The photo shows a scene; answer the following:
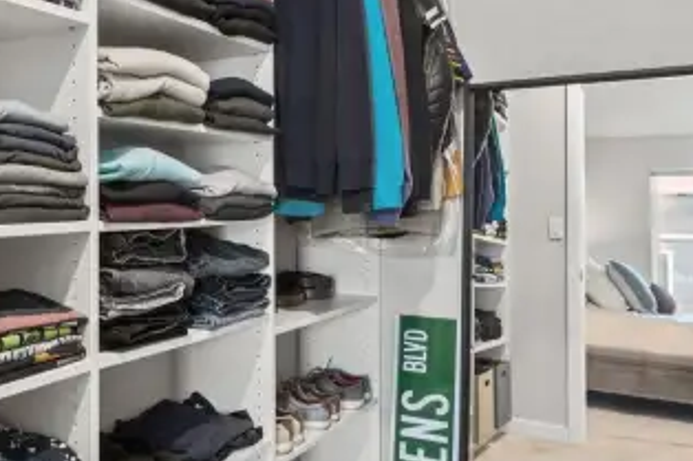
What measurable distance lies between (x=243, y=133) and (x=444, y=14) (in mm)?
919

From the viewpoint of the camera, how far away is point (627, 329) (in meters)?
2.26

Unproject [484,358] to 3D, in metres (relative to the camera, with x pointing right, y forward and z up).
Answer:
(0.48, 2.48, -0.45)

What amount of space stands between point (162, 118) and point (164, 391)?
2.81 feet

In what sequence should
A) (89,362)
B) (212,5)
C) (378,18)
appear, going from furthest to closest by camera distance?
(378,18) → (212,5) → (89,362)

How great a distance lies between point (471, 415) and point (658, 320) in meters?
0.69

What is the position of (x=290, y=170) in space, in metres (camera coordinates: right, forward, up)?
(-0.15, 1.91, 0.16)

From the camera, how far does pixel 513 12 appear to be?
2433 millimetres

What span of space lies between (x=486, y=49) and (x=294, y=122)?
893mm

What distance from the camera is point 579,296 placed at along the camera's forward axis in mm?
2340

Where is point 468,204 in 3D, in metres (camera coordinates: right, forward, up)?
(0.42, 2.52, 0.09)

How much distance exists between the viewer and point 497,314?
2475 millimetres

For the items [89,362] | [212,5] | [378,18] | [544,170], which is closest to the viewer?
[89,362]

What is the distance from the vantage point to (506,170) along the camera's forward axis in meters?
2.47

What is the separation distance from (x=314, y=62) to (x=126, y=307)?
87 cm

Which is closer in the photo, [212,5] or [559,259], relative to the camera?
[212,5]

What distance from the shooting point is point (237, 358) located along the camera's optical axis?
192cm

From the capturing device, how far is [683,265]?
86.4 inches

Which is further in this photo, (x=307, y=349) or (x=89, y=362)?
(x=307, y=349)

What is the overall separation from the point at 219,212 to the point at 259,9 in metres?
0.53

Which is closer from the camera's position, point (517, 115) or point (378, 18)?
point (378, 18)

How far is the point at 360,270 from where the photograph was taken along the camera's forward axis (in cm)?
262

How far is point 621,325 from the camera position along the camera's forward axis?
7.47 ft
